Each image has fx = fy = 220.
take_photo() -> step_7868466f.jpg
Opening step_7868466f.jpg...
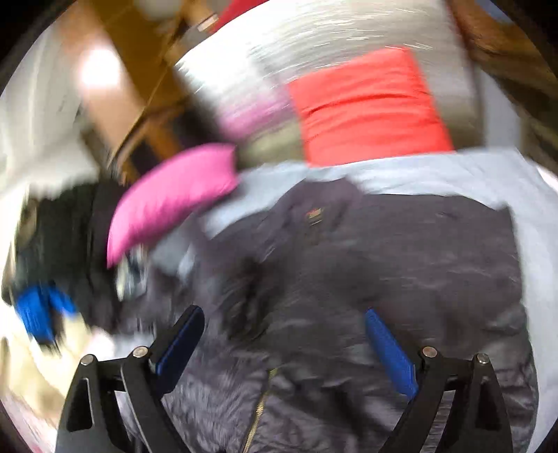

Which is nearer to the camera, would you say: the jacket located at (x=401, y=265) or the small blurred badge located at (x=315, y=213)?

The closer one is the jacket.

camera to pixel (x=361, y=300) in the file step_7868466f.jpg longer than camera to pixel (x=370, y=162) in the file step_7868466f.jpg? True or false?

false

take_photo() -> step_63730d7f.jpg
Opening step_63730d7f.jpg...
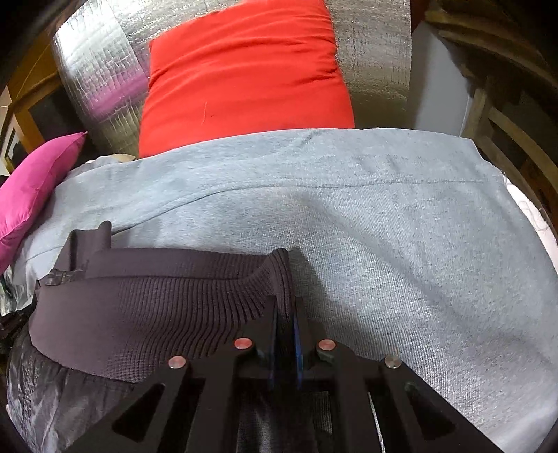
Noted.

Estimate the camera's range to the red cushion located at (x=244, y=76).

Around 25.2 centimetres.

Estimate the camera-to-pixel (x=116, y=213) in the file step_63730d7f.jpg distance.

Approximately 22.4 centimetres.

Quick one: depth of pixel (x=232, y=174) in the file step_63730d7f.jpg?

Pixel (x=232, y=174) in the file step_63730d7f.jpg sits about 20.4 centimetres away.

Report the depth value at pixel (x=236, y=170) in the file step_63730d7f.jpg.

The camera is 20.6 centimetres from pixel (x=236, y=170) in the file step_63730d7f.jpg.

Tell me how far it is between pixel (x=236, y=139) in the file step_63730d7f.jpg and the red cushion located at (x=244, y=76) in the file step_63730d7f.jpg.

Approximately 13.2 centimetres.

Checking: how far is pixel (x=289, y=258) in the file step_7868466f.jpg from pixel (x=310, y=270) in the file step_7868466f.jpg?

roughly 4.4 centimetres

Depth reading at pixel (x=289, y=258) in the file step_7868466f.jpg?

Maybe 28.1 centimetres.

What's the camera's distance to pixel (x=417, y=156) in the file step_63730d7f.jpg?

Roughly 18.6 centimetres.

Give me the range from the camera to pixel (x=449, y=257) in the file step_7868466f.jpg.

I'd say 15.8 centimetres.

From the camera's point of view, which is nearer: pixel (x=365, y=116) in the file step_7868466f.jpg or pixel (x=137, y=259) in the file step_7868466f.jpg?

Looks like pixel (x=365, y=116) in the file step_7868466f.jpg.

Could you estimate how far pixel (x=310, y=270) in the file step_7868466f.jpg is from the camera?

It's roughly 24.6 centimetres from the lens.

